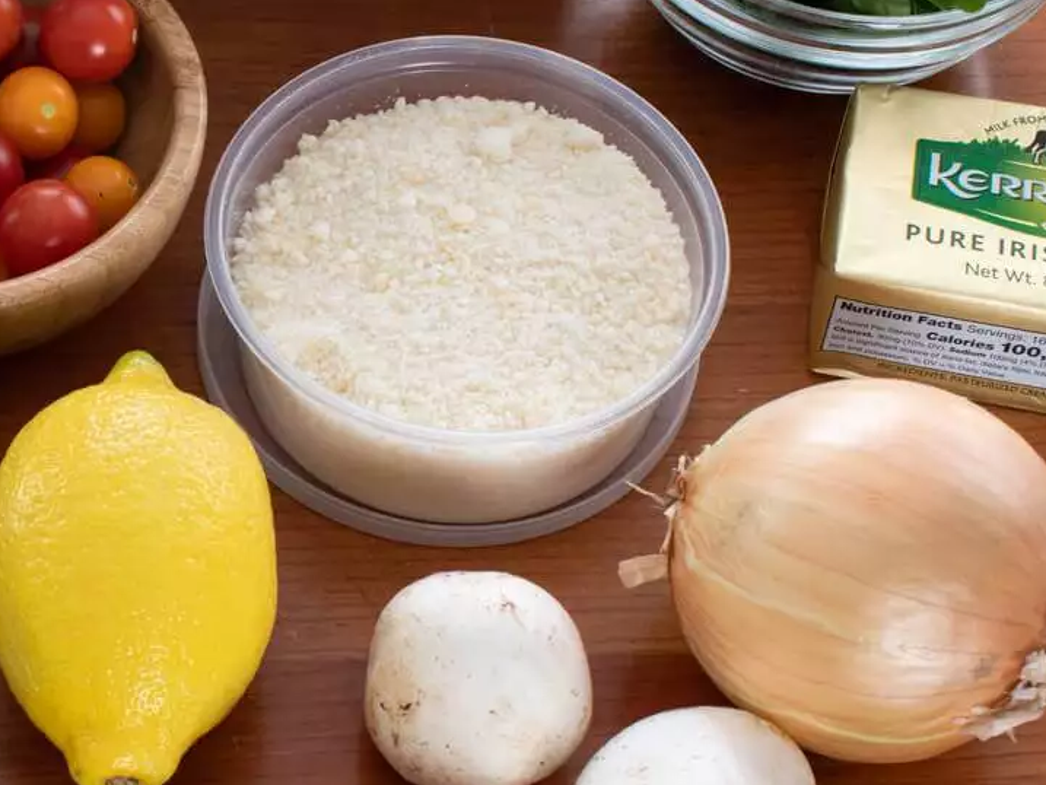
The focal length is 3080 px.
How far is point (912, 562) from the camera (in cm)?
60.3
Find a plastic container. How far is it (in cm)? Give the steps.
Pixel: (434, 457)
Edges: (438, 539), (482, 41)
Apparent size = sqrt((482 - 438)^2 + (539 - 41)^2) = 500 px
True size ≈ 11.1 cm
Depth = focal length * true size / apparent size = 3080 * 11.1 / 500 = 68.4 cm
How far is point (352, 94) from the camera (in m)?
0.729
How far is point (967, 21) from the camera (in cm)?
70.5
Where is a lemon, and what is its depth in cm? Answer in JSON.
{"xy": [127, 574], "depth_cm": 60.9}
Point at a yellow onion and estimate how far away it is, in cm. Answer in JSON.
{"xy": [876, 569], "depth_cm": 60.4}
